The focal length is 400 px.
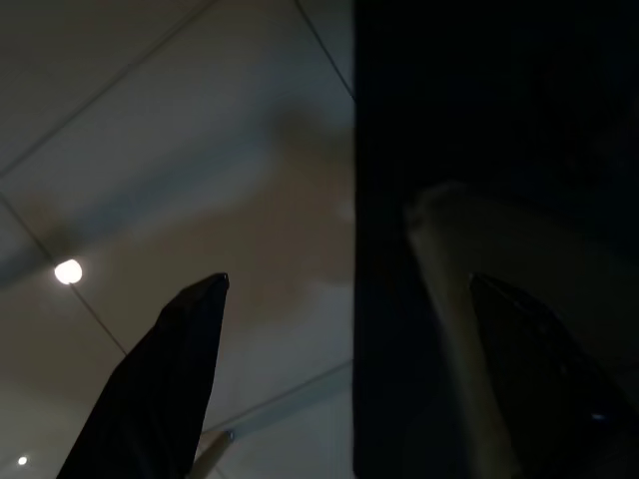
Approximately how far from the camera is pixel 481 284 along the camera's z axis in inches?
4.19

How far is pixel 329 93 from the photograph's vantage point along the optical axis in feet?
2.02

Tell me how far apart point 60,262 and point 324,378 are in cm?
54.7

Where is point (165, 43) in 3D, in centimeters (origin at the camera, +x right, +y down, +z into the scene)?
(-25.0, -31.9, 64.0)

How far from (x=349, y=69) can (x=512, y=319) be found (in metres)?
0.59

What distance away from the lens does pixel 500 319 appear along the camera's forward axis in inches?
3.75

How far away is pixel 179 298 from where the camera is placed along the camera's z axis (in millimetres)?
95

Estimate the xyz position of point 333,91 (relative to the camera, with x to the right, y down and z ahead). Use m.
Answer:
(0.022, -0.230, 0.614)

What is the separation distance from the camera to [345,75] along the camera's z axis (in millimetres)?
608

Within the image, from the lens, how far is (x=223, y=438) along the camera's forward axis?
2.484ft

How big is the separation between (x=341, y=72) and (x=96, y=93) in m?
0.43

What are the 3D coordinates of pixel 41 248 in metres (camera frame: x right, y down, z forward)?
(-0.532, 0.016, 0.754)

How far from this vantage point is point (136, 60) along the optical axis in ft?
2.17

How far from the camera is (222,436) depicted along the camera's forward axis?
2.515 feet

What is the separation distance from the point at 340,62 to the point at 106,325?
0.64m

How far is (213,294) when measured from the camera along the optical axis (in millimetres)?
100
